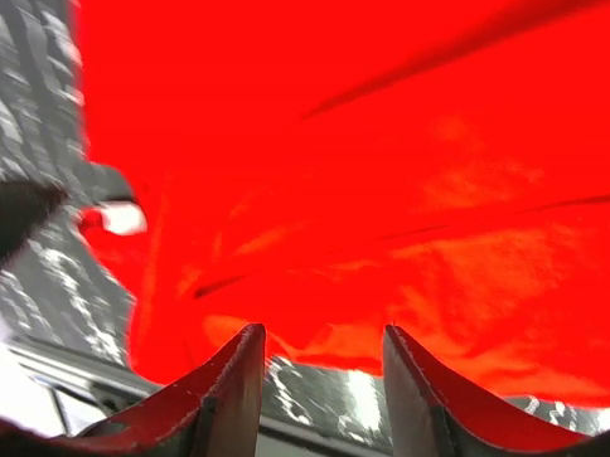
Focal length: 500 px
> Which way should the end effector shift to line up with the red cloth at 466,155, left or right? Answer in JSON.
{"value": "right"}
